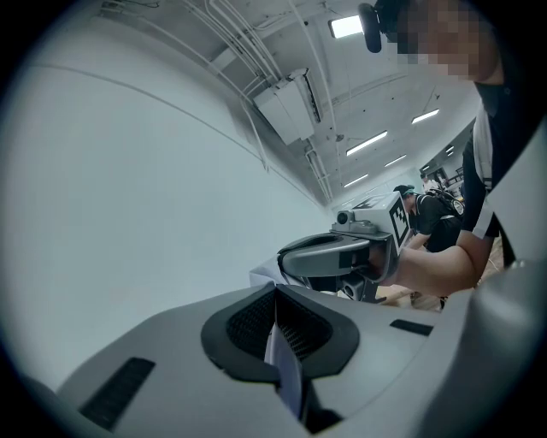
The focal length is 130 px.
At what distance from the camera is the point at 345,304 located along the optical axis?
0.200ft

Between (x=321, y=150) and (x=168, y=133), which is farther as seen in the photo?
(x=321, y=150)

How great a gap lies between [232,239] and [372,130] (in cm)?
543.6

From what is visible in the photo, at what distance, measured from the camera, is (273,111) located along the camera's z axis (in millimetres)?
1309

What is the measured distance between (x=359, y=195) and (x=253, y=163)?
659.3 cm

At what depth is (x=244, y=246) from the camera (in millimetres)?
501

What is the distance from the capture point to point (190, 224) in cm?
34.2

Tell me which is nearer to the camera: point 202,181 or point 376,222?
point 376,222

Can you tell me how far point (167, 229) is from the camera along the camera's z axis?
280 millimetres

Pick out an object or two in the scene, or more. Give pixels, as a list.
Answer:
- plain white wall (129, 206)
- bare forearm (436, 266)

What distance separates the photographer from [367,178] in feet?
18.206

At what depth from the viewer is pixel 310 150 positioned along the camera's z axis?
2.248m

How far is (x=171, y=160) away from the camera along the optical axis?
1.149 ft

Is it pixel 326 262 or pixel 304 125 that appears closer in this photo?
pixel 326 262

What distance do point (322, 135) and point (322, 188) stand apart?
5.872 ft

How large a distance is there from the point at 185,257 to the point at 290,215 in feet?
3.091

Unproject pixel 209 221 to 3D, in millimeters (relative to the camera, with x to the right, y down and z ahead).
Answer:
(-215, 4, 409)

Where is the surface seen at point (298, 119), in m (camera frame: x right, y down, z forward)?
(0.351, -1.408, 1.518)
